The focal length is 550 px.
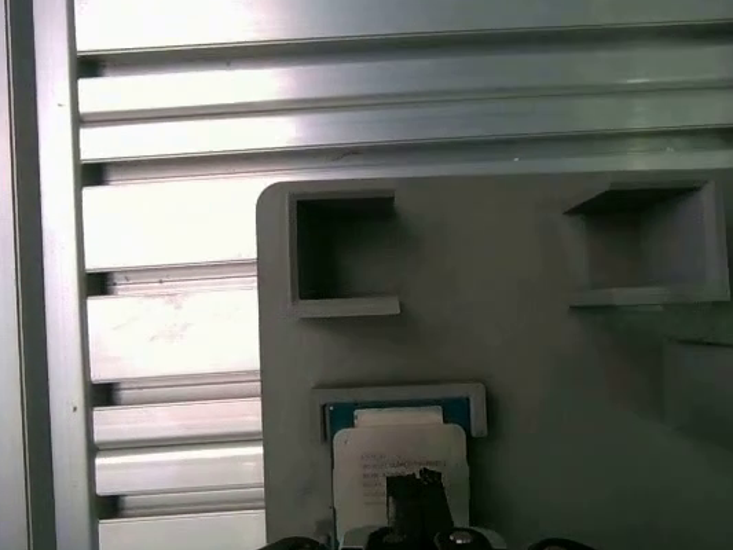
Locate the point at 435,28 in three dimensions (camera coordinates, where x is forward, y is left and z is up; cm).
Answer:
(20.1, -2.5, 9.1)

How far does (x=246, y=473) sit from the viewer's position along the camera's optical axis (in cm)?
19.4

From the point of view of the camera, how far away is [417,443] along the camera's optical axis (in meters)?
0.17

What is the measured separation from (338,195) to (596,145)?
0.350 feet

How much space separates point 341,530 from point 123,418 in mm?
89

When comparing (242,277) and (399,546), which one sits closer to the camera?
(399,546)

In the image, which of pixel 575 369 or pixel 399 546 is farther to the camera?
pixel 575 369

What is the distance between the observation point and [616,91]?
0.20 metres

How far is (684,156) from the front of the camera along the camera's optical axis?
19.9 centimetres

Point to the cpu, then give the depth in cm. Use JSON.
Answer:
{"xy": [387, 446], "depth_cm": 17.2}

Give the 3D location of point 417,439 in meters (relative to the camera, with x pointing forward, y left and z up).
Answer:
(0.172, -0.016, -0.052)

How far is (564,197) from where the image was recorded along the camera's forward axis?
7.53 inches

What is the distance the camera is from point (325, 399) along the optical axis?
0.580 feet

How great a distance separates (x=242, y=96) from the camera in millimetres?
202

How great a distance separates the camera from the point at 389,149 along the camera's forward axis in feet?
0.66

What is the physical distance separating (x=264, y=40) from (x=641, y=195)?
141mm

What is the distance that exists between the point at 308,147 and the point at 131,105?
67mm

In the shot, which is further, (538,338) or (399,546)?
(538,338)
